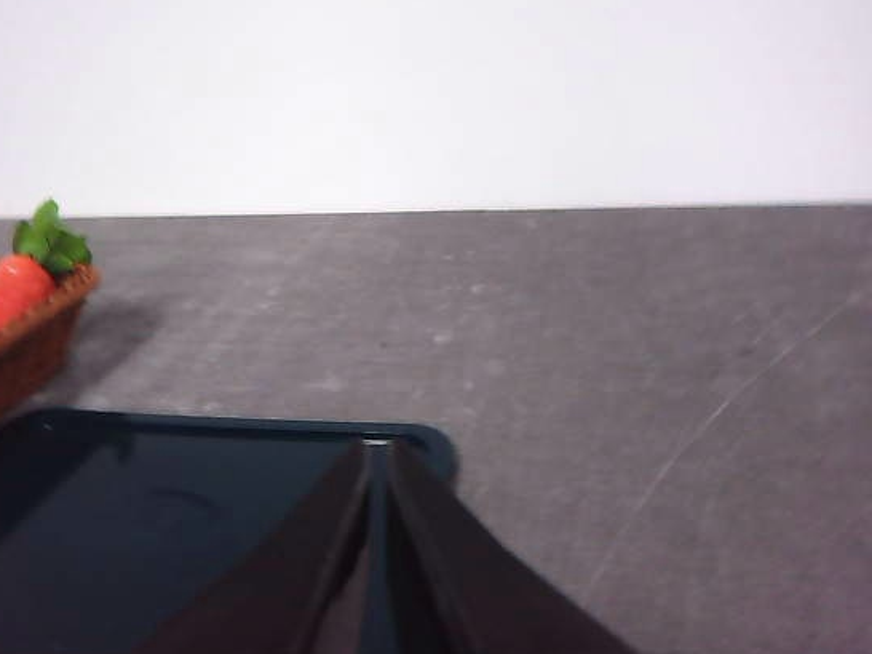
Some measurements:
If something struck the carrot at (47,250) on its right as seen in the photo, would the carrot at (47,250) move toward the middle or the edge of the frame? the edge
Suppose a toy car drives from the carrot at (47,250) straight to the photo's left side. Does it have to cross the middle of the photo? no
